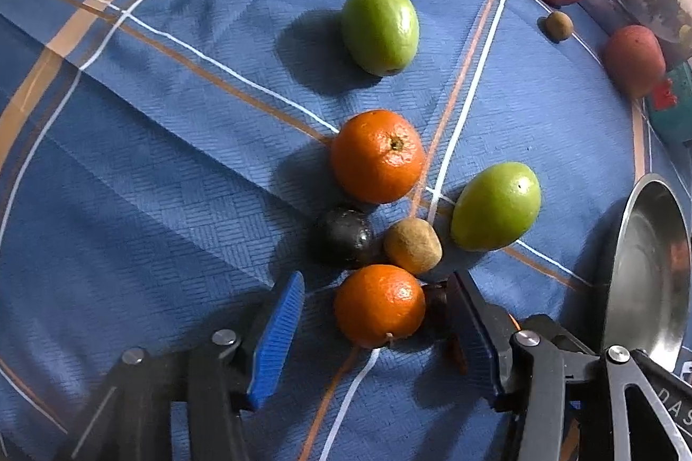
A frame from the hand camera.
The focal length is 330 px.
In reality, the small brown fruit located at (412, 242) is two centimetres wide.
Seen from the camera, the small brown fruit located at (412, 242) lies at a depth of thirteen centimetres.
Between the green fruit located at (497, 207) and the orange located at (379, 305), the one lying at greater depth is the green fruit.
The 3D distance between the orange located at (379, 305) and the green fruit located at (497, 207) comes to seven centimetres.
